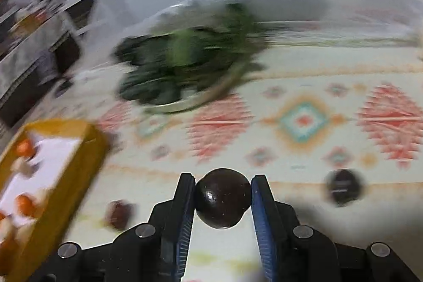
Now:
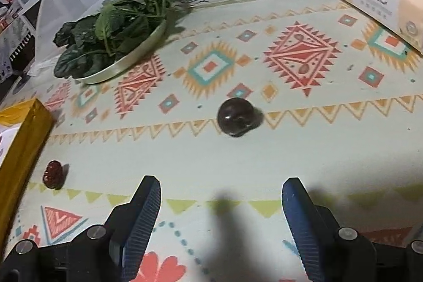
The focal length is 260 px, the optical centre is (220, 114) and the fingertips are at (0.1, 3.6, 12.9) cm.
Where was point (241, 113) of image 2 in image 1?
[353, 185]
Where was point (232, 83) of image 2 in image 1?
[329, 144]
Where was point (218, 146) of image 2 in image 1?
[321, 214]
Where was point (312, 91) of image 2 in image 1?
[408, 164]
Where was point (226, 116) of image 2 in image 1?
[343, 189]
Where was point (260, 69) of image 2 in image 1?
[356, 133]
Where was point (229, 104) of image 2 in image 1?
[346, 176]
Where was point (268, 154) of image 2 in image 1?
[370, 228]
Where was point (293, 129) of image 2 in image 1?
[391, 203]
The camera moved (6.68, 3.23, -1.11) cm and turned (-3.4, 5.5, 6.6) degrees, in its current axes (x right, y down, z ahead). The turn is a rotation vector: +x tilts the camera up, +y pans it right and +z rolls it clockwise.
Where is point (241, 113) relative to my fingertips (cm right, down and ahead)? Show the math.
Same point in image 1: (353, 185)
Lens distortion: too large to triangulate
Depth by eye ≈ 18.2 cm
Right of the camera = (x - centre x) × depth / focal length = (241 - 220) × 18.2 / 260 = 1.5 cm
Down from the camera = (y - centre y) × depth / focal length = (113 - 114) × 18.2 / 260 = -0.1 cm
Offset = (right, down, depth) - fingertips = (1.5, -0.1, 18.2) - (0.1, 3.6, 12.9) = (1.4, -3.7, 5.3) cm
Between the fingers? no
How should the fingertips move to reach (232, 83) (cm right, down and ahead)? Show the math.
Same point in image 1: (329, 144)
Lens distortion: too large to triangulate
Depth by eye ≈ 23.5 cm
Right of the camera = (x - centre x) × depth / focal length = (232 - 220) × 23.5 / 260 = 1.1 cm
Down from the camera = (y - centre y) × depth / focal length = (83 - 114) × 23.5 / 260 = -2.8 cm
Offset = (right, down, depth) - fingertips = (1.1, -2.8, 23.5) - (0.1, 3.6, 12.9) = (1.0, -6.4, 10.6) cm
Between the fingers? no
